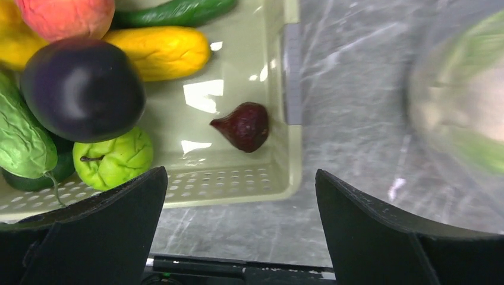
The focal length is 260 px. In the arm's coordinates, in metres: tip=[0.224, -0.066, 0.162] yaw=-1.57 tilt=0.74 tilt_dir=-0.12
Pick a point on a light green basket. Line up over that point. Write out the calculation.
Light green basket: pixel (219, 175)
Spot straight below the gripper: (233, 145)
Offset right in the picture ≈ -0.015 m
Offset up in the picture ≈ -0.034 m
Picture right, in the arm's axes = (cos(yaw), sin(yaw)) = (cos(-1.57), sin(-1.57)) = (0.001, -1.000)
Picture up, in the arm's axes = (-sin(yaw), cos(yaw)) = (1.000, 0.001)
Move = offset right × picture right + offset up × picture up = -0.015 × (0.001, -1.000) + (-0.034) × (1.000, 0.001) = (-0.034, 0.015) m
New position = tip + move = (0.224, -0.066) + (-0.034, 0.015) = (0.190, -0.051) m
Length of the move = √((-0.034)² + 0.015²) = 0.037 m
Lined up already (within 0.02 m)? 0.037 ≥ 0.02, so no
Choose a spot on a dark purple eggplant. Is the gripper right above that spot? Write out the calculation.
Dark purple eggplant: pixel (82, 90)
Spot straight below the gripper: (233, 145)
Offset right in the picture ≈ -0.102 m
Offset up in the picture ≈ 0.048 m
Picture right, in the arm's axes = (cos(yaw), sin(yaw)) = (cos(-1.57), sin(-1.57)) = (0.001, -1.000)
Picture up, in the arm's axes = (-sin(yaw), cos(yaw)) = (1.000, 0.001)
Move = offset right × picture right + offset up × picture up = -0.102 × (0.001, -1.000) + 0.048 × (1.000, 0.001) = (0.048, 0.102) m
New position = tip + move = (0.224, -0.066) + (0.048, 0.102) = (0.272, 0.036) m
Length of the move = √(0.048² + 0.102²) = 0.113 m
Lined up (within 0.02 m)? 0.113 ≥ 0.02, so no
